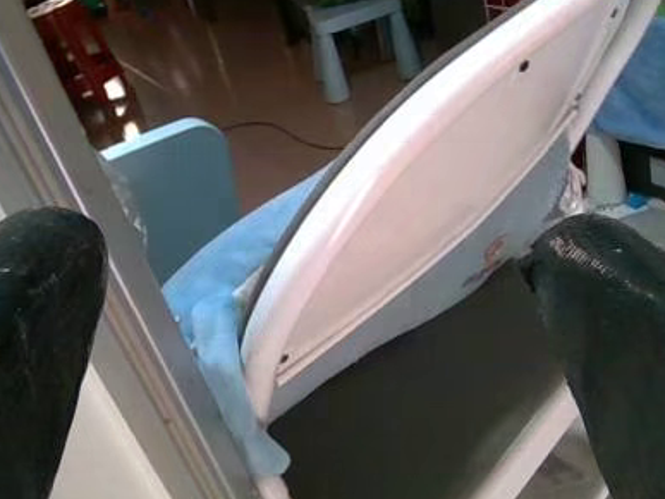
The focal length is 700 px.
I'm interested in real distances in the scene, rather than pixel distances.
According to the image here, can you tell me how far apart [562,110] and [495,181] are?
0.265 feet

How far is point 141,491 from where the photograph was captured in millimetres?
357

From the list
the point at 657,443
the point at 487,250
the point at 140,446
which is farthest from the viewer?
the point at 487,250

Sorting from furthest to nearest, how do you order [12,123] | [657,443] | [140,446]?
[140,446]
[12,123]
[657,443]

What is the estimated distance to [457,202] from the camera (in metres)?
0.472

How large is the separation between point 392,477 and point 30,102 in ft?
1.361

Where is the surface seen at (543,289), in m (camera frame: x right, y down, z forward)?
(0.030, 0.006, 0.102)

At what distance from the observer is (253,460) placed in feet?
1.319

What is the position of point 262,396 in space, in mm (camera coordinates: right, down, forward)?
(-38, 77, 371)

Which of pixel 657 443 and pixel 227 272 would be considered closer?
pixel 657 443

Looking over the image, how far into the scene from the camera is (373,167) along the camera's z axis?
306mm

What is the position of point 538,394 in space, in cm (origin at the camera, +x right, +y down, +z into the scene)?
(17.1, 12.1, 60.6)

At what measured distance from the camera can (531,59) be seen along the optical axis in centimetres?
40.2

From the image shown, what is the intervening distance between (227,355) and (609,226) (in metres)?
0.275

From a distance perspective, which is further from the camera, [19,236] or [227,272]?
[227,272]

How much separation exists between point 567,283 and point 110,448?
0.966ft

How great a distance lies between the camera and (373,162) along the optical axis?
0.306 metres

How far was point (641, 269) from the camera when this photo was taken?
0.084 m

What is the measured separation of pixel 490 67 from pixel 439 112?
0.120ft

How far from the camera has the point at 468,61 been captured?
32.6 cm

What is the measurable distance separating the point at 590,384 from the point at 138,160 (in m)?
0.640

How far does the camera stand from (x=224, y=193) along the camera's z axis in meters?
0.753

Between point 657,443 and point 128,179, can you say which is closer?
point 657,443
